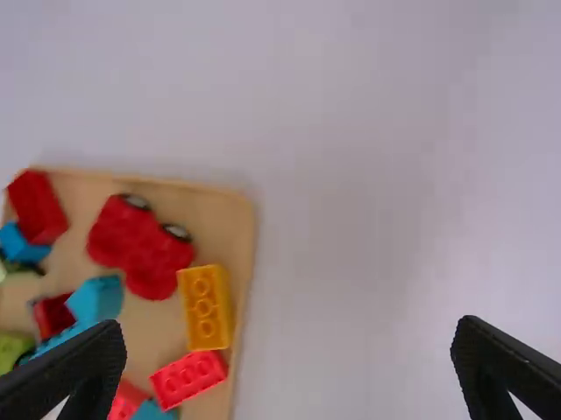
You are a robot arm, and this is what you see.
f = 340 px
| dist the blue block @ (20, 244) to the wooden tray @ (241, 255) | 8.2 inches |
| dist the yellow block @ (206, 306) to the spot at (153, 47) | 9.6 inches |
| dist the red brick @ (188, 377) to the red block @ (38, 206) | 8.3 inches |
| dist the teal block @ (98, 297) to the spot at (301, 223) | 7.0 inches |
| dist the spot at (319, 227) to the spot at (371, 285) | 2.3 inches |
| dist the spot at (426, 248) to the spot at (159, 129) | 9.8 inches |
